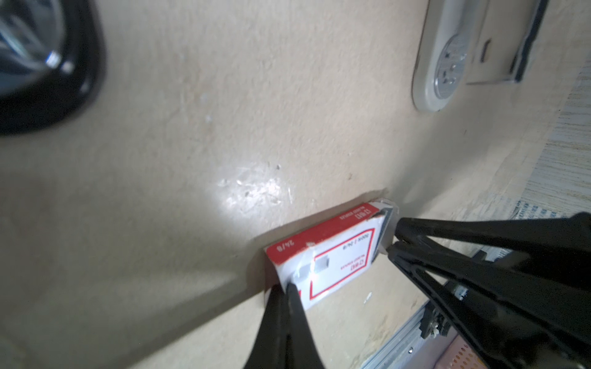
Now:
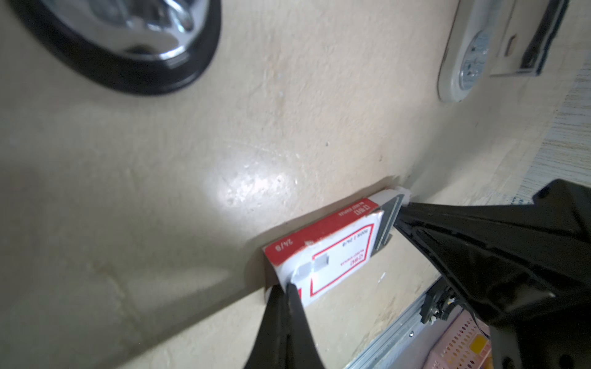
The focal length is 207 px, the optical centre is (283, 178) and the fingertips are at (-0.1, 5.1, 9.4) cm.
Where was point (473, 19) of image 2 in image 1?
[444, 23]
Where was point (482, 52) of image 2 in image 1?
[459, 58]
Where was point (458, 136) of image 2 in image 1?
[444, 146]
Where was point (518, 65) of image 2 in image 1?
[496, 72]
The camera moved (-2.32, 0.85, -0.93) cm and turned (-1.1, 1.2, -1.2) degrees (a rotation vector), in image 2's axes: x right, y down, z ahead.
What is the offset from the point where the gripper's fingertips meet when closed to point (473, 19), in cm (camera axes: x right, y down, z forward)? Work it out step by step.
Match in image 1: (444, 23)
Lens distortion: small
Without the rotation = (444, 23) rotated by (1.1, -1.2, 1.2) degrees = (443, 23)
Parallax in x = 443 - 473 = -30 px
Pixels from centre = 443 - 283 = 160 px
Depth = (focal length · move right - pixels from centre · move ahead) / parallax = (207 · (-2.32) - 160 · (-0.93)) / (-30) = (-480.24 - (-148.8)) / (-30) = -331.44 / (-30) = 11.0 cm
Right of the camera ≈ 10.2 cm
Down from the camera ≈ -7.9 cm
Offset = (right, down, depth) - fingertips = (10.2, -7.9, 11.0) - (-0.1, 5.1, 9.4) = (10.3, -13.0, 1.6) cm
Would the fingertips close on that exact spot? no
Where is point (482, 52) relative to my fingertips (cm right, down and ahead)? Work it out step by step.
Match in image 1: (459, 58)
Lens distortion: small
Without the rotation = (459, 58) rotated by (1.1, -1.2, 1.2) degrees = (456, 58)
Parallax in x = 456 - 482 = -26 px
Pixels from centre = 456 - 283 = 173 px
Depth = (focal length · move right - pixels from centre · move ahead) / parallax = (207 · (-2.32) - 173 · (-0.93)) / (-26) = (-480.24 - (-160.89)) / (-26) = -319.35 / (-26) = 12.3 cm
Right of the camera ≈ 11.9 cm
Down from the camera ≈ -7.0 cm
Offset = (right, down, depth) - fingertips = (11.9, -7.0, 12.3) - (-0.1, 5.1, 9.4) = (12.0, -12.1, 2.9) cm
Would the fingertips close on that exact spot? no
